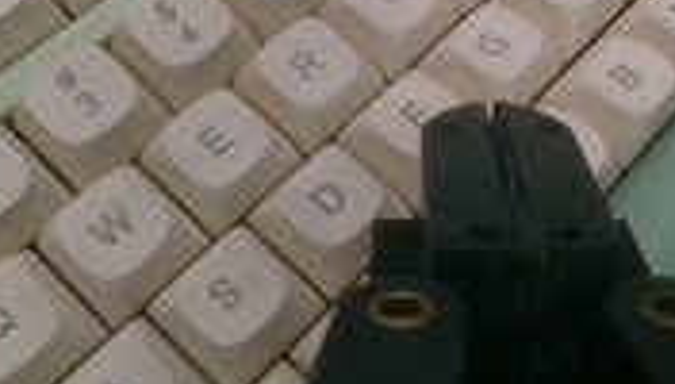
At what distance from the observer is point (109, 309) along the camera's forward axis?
0.386ft

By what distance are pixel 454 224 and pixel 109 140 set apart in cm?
6.5

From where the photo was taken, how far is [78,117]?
12.5cm

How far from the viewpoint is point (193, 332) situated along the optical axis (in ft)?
0.372

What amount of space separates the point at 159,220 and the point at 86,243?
10mm

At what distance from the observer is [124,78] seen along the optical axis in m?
0.127

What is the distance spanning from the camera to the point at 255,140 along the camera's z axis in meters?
0.125

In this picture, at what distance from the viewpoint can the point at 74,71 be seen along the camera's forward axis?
127 millimetres

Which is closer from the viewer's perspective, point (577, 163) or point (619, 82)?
point (577, 163)

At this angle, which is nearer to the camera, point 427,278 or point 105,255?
point 427,278

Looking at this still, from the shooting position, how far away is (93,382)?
0.111 meters

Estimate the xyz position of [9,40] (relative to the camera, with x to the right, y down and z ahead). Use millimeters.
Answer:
(-51, -24, 134)

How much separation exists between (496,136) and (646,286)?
0.028 metres

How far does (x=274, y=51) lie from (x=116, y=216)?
0.114ft

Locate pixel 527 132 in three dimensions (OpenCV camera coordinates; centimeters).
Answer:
(2.1, -0.7, 9.1)

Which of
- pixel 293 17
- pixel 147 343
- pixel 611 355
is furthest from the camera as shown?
pixel 293 17

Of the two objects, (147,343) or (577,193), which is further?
(147,343)

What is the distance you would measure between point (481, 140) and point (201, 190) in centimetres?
4.7

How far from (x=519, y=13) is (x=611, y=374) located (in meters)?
0.082

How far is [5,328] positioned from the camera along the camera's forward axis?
0.114 meters

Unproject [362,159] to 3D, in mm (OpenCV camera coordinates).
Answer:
(4, -5, 125)

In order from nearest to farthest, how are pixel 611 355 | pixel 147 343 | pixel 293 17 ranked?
pixel 611 355 → pixel 147 343 → pixel 293 17

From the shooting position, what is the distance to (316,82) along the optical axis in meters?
0.130
